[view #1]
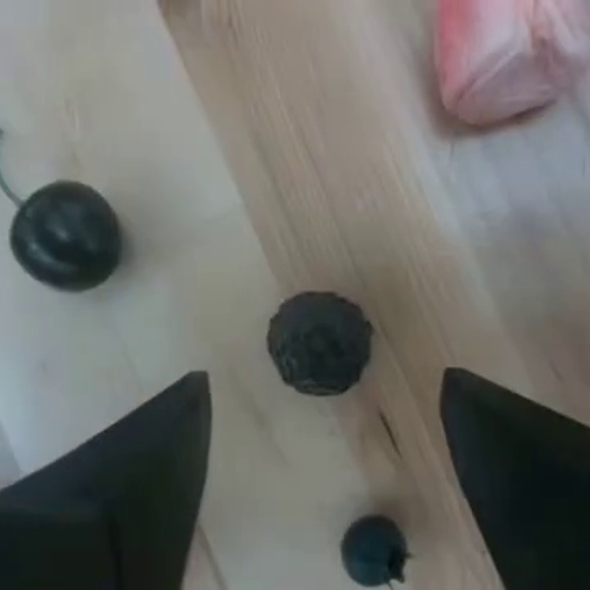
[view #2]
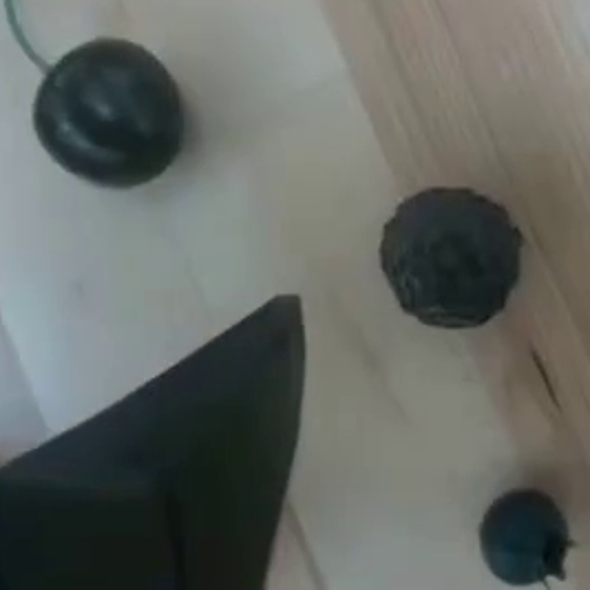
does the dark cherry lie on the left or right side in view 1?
left
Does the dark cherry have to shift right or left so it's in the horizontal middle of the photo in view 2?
right
